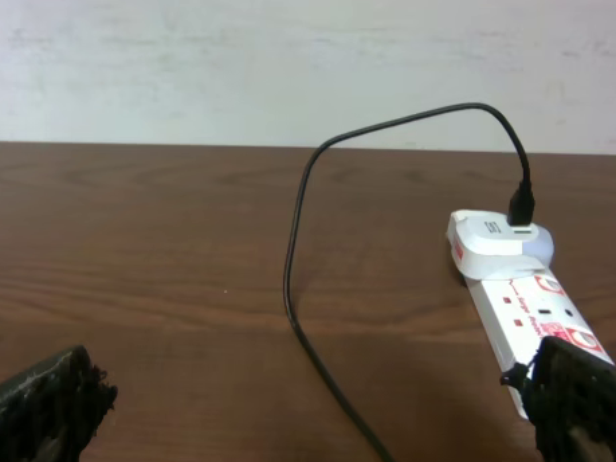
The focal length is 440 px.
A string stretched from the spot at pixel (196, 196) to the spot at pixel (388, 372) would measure 29.9 cm.
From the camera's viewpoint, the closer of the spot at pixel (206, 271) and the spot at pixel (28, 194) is the spot at pixel (206, 271).
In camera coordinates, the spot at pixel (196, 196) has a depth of 48.9 cm.
